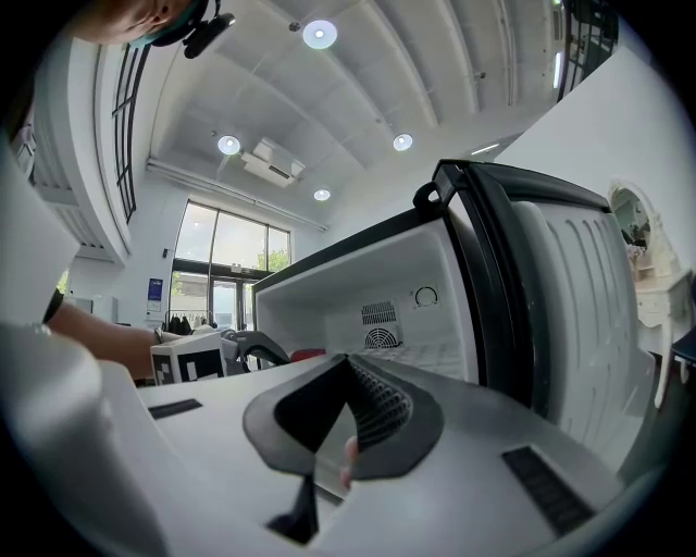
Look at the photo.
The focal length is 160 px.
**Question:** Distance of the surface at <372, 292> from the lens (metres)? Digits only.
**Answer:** 0.394

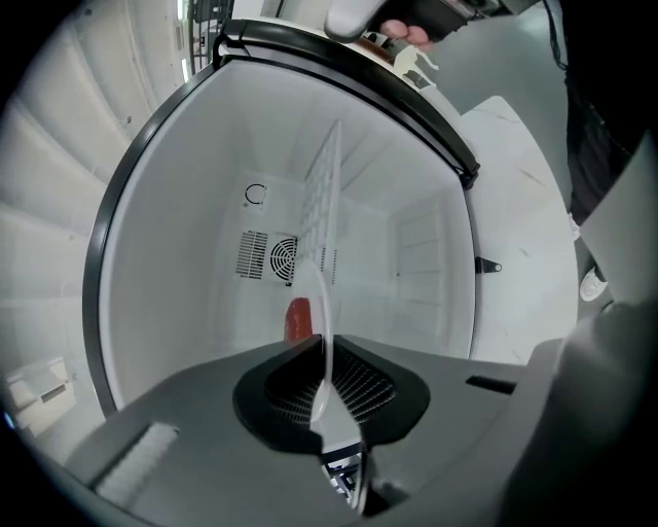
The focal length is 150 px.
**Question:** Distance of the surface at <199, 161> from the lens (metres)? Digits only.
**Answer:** 0.125

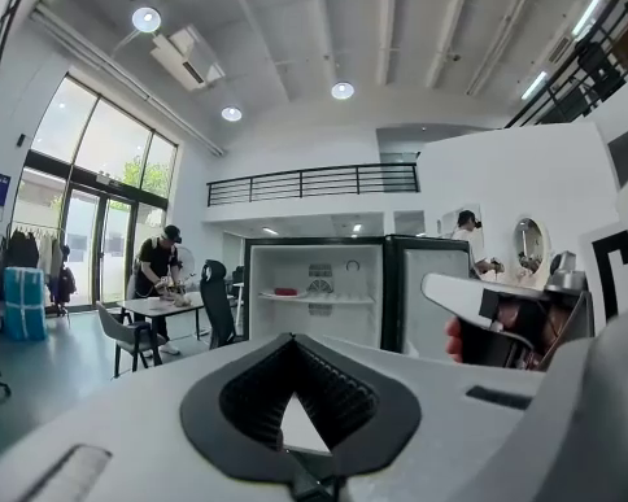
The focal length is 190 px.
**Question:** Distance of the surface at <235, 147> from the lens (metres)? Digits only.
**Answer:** 5.099

